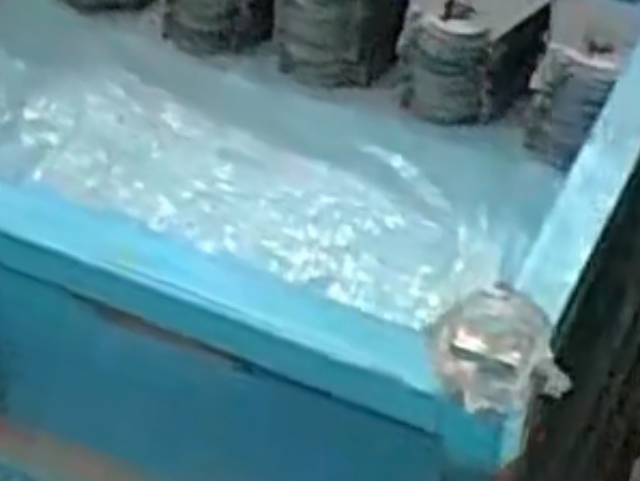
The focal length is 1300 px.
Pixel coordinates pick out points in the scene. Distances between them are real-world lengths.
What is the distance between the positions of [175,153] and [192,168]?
24 millimetres

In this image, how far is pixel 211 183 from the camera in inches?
48.48

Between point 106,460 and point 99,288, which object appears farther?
point 106,460

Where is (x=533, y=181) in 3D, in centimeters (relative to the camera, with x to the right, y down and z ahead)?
(20.0, -5.5, 121.1)

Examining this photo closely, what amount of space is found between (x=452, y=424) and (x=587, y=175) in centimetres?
18.6

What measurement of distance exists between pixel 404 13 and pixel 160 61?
0.27 meters

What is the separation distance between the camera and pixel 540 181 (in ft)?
3.99

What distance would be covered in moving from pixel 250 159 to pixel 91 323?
368 millimetres

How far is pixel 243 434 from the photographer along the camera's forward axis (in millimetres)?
953

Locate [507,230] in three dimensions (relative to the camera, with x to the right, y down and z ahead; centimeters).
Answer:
(17.2, -0.9, 118.4)

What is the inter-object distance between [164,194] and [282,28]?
0.664ft

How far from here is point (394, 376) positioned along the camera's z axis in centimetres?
74.4

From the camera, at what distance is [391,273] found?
3.904 ft

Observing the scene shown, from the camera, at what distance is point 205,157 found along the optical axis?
4.059 ft

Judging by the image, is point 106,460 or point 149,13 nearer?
point 106,460

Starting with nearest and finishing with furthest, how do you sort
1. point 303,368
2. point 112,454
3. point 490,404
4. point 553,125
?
point 490,404
point 303,368
point 112,454
point 553,125

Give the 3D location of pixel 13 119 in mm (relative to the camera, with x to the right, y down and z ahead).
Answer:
(-298, -119, 1295)

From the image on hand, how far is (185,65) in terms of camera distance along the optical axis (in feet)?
4.35

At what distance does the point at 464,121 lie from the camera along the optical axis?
126.8cm

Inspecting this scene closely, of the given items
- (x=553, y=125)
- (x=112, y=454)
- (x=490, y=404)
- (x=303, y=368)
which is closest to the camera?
(x=490, y=404)

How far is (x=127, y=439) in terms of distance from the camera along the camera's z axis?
3.255 ft

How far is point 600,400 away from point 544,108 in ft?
1.23

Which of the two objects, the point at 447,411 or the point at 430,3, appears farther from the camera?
the point at 430,3
